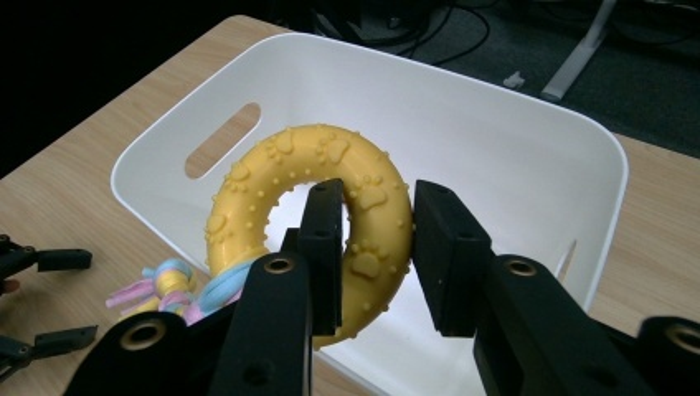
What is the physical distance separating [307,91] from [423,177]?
0.126m

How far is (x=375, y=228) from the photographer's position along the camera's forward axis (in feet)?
0.318

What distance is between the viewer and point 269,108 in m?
0.311

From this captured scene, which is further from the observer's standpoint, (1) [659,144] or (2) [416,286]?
(1) [659,144]

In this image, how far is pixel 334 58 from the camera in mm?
278

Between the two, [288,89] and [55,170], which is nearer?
[288,89]

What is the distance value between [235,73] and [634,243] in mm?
353

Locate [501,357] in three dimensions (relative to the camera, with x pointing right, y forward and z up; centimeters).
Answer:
(2.8, 6.7, -3.0)

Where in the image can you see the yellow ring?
(364, 205)

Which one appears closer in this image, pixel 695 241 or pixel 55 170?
pixel 695 241

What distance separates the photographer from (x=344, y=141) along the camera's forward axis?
11.0 cm

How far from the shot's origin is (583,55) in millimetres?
1302

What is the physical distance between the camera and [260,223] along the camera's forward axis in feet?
0.362

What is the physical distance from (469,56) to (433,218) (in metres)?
1.548

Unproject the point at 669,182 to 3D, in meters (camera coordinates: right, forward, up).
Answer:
(0.295, 0.328, 0.014)

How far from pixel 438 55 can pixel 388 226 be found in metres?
1.544

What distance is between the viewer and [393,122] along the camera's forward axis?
0.288 m

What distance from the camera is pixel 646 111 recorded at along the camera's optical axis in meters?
1.180
